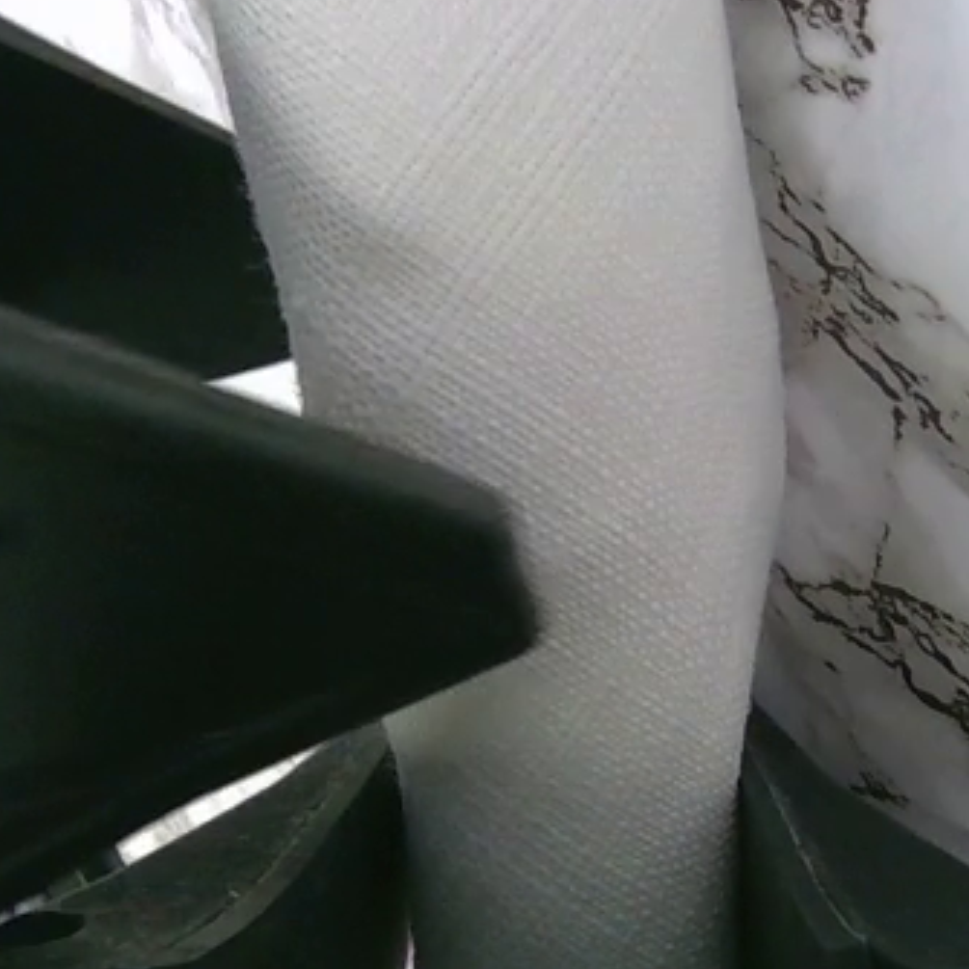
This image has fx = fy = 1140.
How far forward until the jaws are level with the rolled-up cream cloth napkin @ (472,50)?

0.5 cm

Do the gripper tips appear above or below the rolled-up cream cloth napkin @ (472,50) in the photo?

below

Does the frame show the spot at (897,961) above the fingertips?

no

